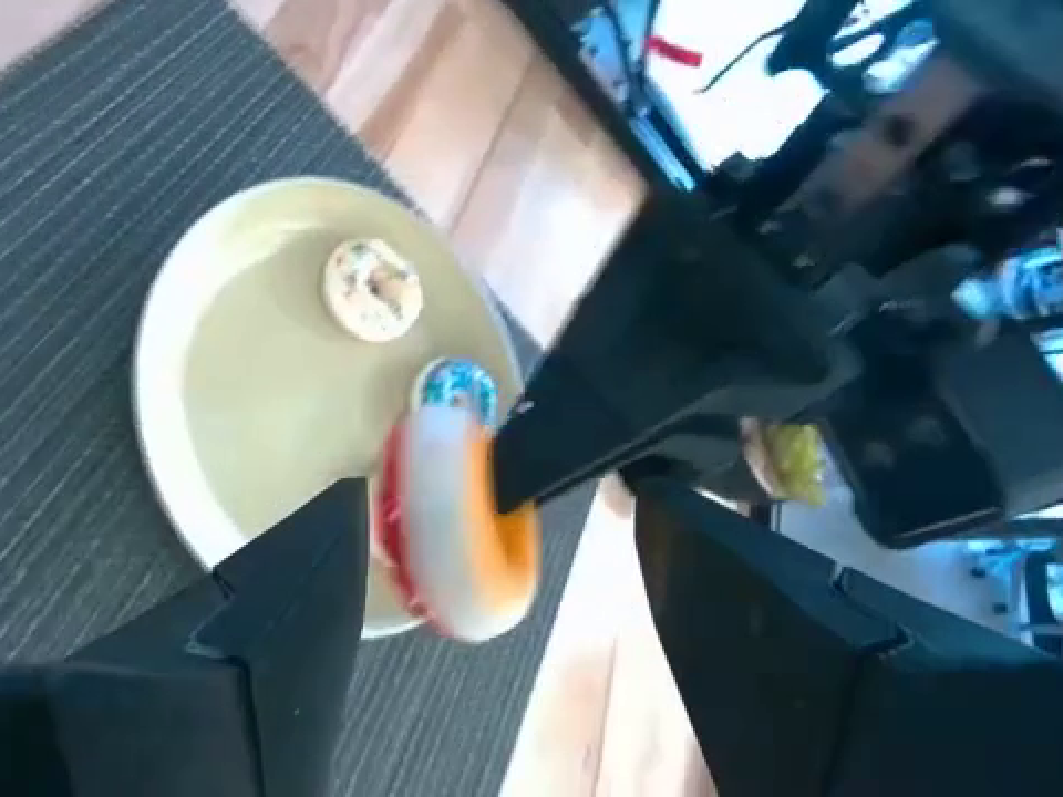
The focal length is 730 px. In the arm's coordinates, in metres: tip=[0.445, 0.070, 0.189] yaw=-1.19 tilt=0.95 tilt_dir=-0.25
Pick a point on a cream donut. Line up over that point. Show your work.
Cream donut: at (461, 550)
Where the gripper would land: (121, 601)
Offset right in the picture ≈ 0.021 m
Offset up in the picture ≈ 0.002 m
Picture right, in the arm's axes = (cos(yaw), sin(yaw)) = (cos(-1.19), sin(-1.19)) = (0.372, -0.928)
Picture up, in the arm's axes = (-sin(yaw), cos(yaw)) = (0.928, 0.372)
Move = offset right × picture right + offset up × picture up = 0.021 × (0.372, -0.928) + 0.002 × (0.928, 0.372) = (0.010, -0.019) m
Target = tip + move = (0.445, 0.070) + (0.010, -0.019) = (0.455, 0.051) m
Length of the move = √(0.010² + (-0.019)²) = 0.021 m
Already lined up (within 0.02 m)? 0.021 ≥ 0.02, so no
